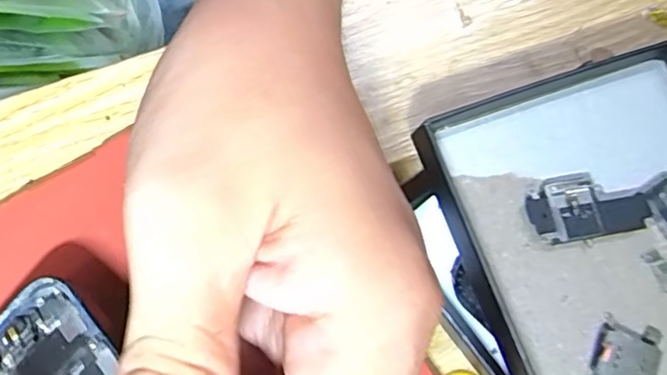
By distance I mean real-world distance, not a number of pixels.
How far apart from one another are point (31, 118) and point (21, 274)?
51 millimetres

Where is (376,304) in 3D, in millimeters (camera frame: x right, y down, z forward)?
(7, 20, 108)

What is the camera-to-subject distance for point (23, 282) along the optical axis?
0.168 m

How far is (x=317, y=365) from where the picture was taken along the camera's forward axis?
110 millimetres

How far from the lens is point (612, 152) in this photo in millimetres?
201

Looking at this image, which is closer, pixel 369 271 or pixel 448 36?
pixel 369 271

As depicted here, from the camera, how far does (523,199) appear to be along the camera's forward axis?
0.630 ft

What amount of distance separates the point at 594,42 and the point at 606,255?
0.083 meters

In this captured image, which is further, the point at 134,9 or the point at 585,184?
the point at 134,9

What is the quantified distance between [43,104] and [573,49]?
0.190 m

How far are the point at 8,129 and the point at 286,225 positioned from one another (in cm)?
11.9

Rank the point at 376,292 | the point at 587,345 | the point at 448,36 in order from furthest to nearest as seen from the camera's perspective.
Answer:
the point at 448,36 > the point at 587,345 > the point at 376,292

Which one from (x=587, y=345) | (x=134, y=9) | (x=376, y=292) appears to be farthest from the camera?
(x=134, y=9)

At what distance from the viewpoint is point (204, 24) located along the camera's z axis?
4.99 inches

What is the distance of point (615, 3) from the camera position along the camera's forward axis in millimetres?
232

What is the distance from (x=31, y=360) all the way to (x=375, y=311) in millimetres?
103

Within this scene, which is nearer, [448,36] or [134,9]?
[448,36]

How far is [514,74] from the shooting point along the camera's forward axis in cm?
21.9

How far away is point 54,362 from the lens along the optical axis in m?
0.153

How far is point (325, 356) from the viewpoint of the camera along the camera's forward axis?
0.357ft

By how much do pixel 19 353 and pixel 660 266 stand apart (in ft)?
0.619

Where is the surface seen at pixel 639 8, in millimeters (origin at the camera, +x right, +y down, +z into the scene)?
(114, -69, 234)

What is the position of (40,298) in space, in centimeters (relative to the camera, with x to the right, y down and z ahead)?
(-8.0, 3.0, 15.5)
